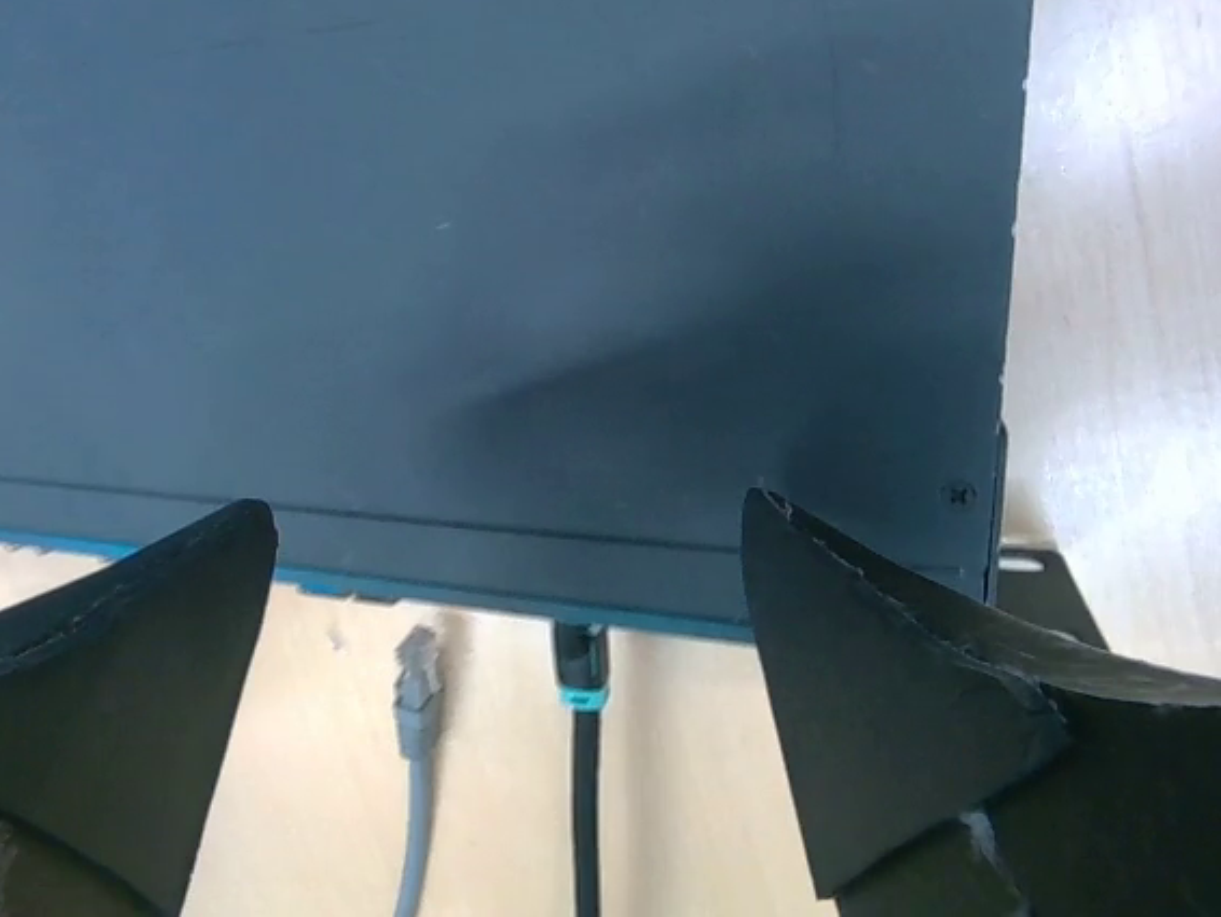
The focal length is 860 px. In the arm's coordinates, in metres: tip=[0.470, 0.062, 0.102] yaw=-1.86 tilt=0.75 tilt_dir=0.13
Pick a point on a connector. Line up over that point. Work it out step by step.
Connector: at (417, 700)
Going straight down, the gripper lands at: (562, 470)
Offset right in the image ≈ -0.056 m
Offset up in the image ≈ -0.082 m
Image right, in the arm's axes = (cos(yaw), sin(yaw)) = (cos(-1.86), sin(-1.86)) = (-0.285, -0.958)
Image up, in the arm's axes = (-sin(yaw), cos(yaw)) = (0.958, -0.285)
Move = offset right × image right + offset up × image up = -0.056 × (-0.285, -0.958) + (-0.082) × (0.958, -0.285) = (-0.063, 0.077) m
New position = tip + move = (0.470, 0.062) + (-0.063, 0.077) = (0.407, 0.139) m
Distance to move = √((-0.063)² + 0.077²) = 0.099 m
Lined up already (within 0.02 m)? 0.099 ≥ 0.02, so no
